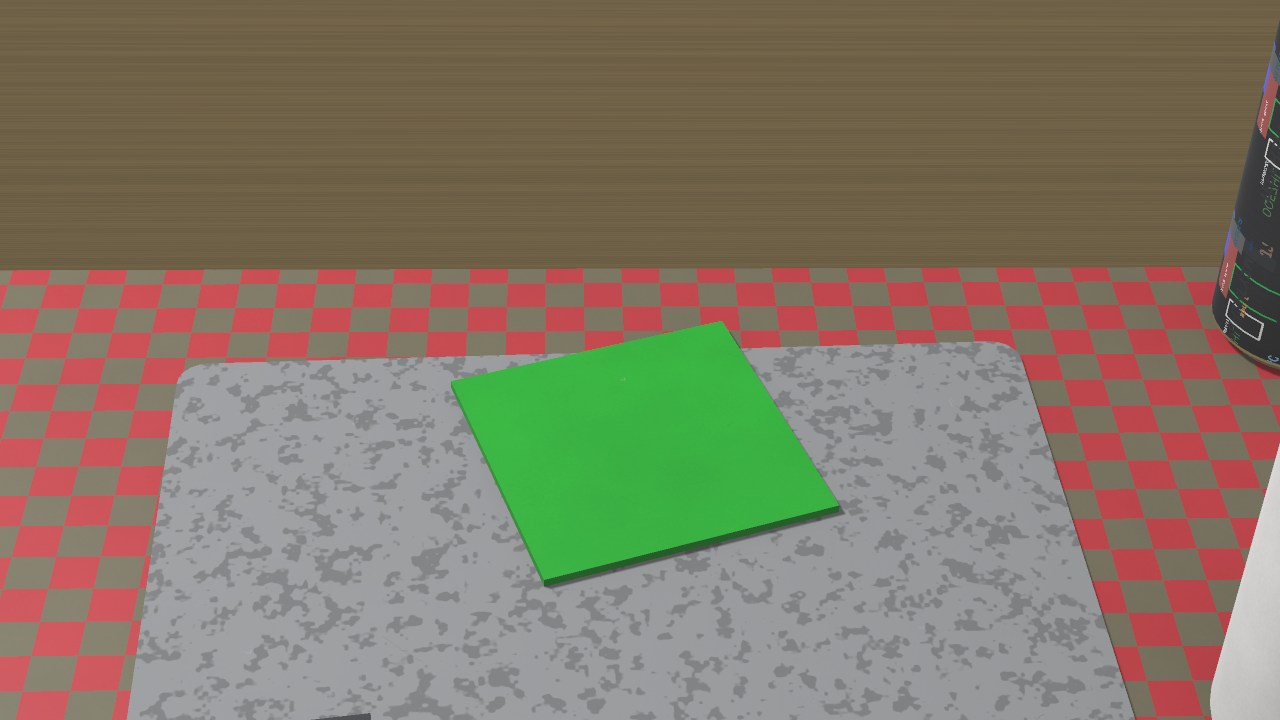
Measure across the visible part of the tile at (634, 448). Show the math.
Physical size ≈ 8.9 cm
Endpoints: (496, 484), (779, 412)
Size in pixels = √((779 − 496)² + (484 − 412)²) = 292 px
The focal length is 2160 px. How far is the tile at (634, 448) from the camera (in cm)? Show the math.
Distance from the camera = focal length × physical size ÷ size in pixels = 2160 × 8.9 ÷ 292 = 65.8 cm
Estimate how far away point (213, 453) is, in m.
0.632
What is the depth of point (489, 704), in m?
0.561
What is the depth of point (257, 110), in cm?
108.8
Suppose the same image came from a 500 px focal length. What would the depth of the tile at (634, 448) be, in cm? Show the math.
Distance from the camera = focal length × physical size ÷ size in pixels = 500 × 8.9 ÷ 292 = 15.2 cm
